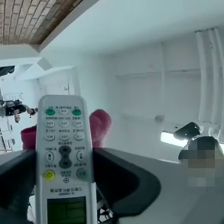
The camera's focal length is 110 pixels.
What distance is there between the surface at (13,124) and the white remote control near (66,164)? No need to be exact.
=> 596 cm
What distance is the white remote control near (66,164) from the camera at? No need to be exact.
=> 8 cm
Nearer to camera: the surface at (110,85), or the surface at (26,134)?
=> The surface at (26,134)
